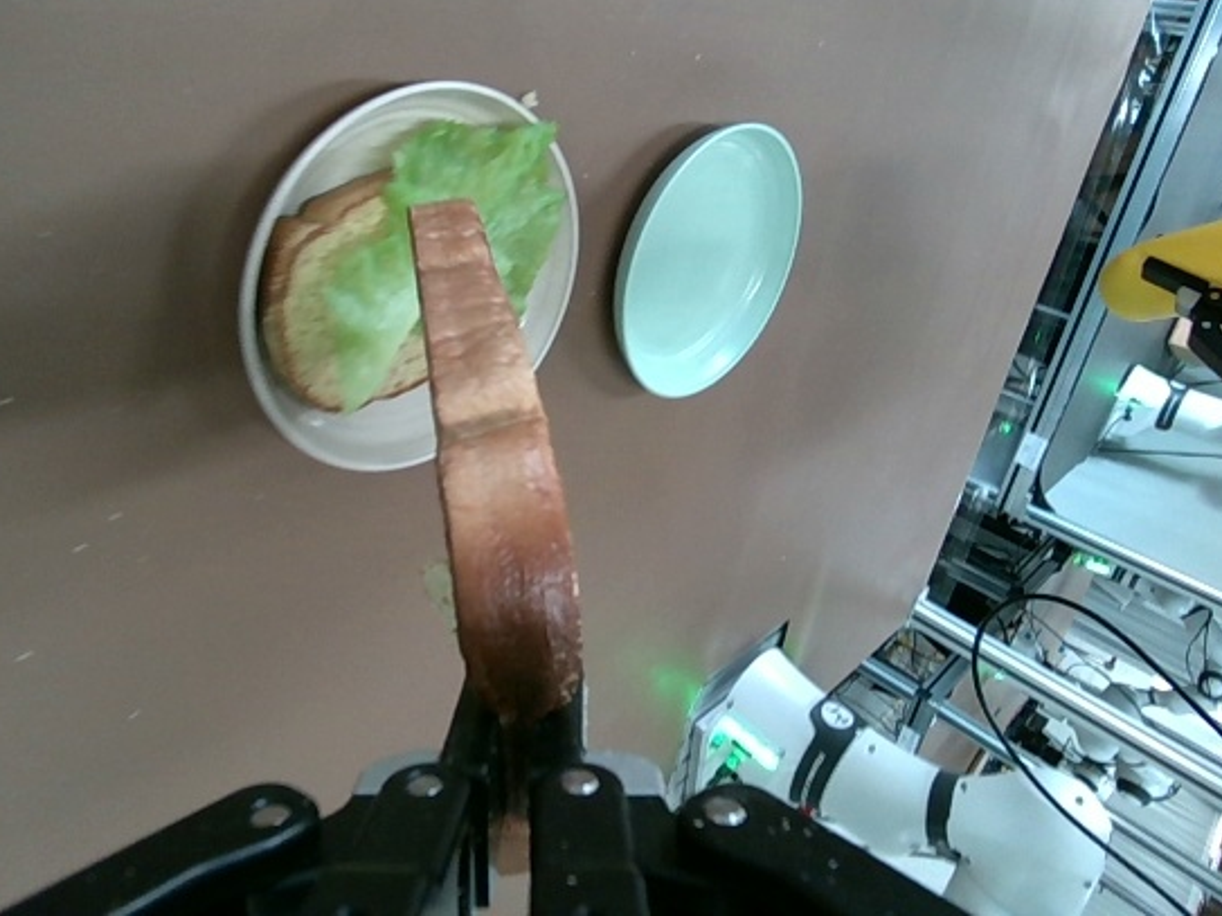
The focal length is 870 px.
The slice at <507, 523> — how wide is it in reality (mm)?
around 18mm
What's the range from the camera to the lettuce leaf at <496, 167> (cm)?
around 40.8cm
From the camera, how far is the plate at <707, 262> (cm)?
around 63.3cm
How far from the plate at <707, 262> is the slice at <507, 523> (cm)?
around 52.2cm
